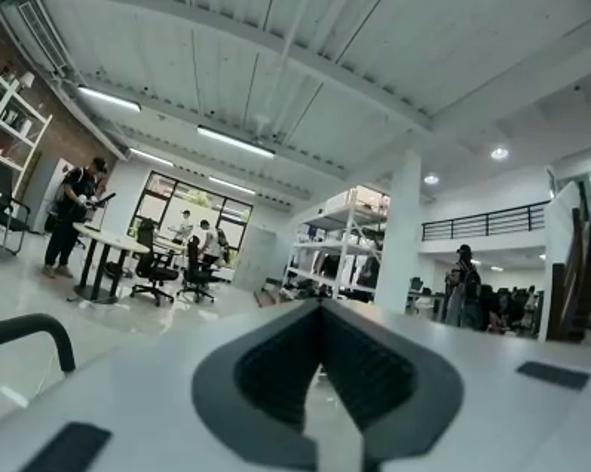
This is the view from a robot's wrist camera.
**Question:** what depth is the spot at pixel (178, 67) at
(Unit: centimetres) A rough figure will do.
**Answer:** 208

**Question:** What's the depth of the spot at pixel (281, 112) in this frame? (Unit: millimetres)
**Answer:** 2591

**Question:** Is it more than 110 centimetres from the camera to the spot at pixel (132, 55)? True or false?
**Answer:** true

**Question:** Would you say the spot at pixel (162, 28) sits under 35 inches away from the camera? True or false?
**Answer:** false

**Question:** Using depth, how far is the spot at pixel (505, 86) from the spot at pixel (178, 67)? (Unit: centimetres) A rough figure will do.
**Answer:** 340

